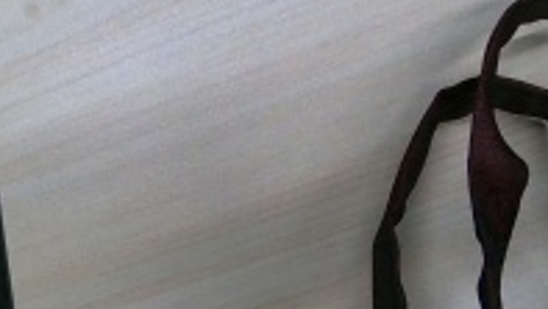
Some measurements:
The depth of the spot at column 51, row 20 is 0.164 m.
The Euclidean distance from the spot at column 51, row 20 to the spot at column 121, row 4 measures 0.019 m.
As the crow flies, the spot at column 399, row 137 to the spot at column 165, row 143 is 0.061 m.
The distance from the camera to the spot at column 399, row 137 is 0.159 m.
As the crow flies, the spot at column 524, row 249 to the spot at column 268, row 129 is 0.073 m.
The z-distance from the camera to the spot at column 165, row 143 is 0.159 m.
